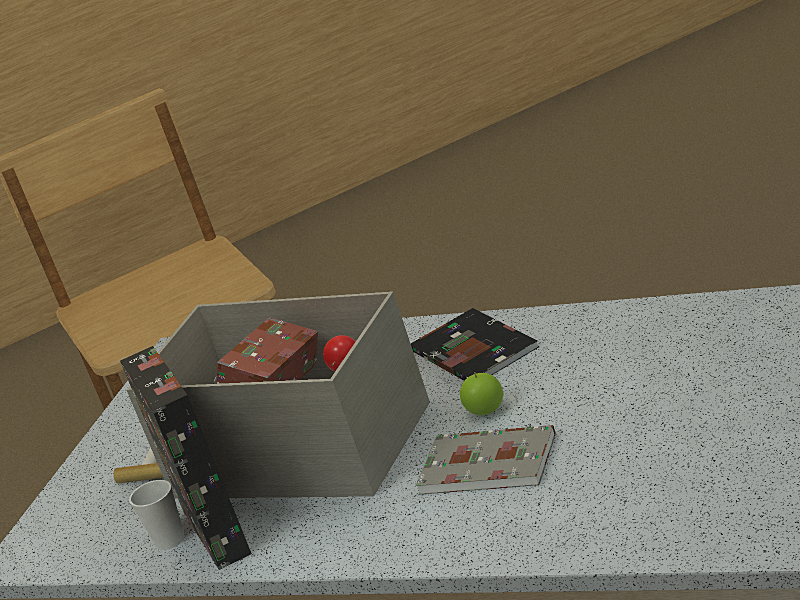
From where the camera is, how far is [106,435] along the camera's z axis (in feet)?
10.712

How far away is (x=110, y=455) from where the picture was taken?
125.84 inches

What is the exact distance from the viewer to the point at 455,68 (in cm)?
553.5

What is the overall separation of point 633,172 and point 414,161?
80.1 cm

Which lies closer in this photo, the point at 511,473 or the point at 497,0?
the point at 511,473

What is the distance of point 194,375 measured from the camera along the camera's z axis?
307.8 cm

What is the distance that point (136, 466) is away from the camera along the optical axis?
10.109 feet

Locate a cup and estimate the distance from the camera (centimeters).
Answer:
(158, 513), 283.5 centimeters

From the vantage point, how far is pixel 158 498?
9.491 feet

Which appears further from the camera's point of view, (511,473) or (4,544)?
(4,544)

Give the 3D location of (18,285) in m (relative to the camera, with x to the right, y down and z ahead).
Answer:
(-1.103, -0.042, 5.205)

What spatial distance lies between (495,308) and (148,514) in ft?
6.240

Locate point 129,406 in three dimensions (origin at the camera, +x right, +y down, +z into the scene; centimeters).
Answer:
(-50.1, 19.7, 333.7)

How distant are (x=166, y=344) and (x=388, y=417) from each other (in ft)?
1.328

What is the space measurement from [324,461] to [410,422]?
0.197 meters

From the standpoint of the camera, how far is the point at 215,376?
3.137 m

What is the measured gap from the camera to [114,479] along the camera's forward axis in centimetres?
308.8

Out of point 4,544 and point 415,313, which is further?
point 415,313
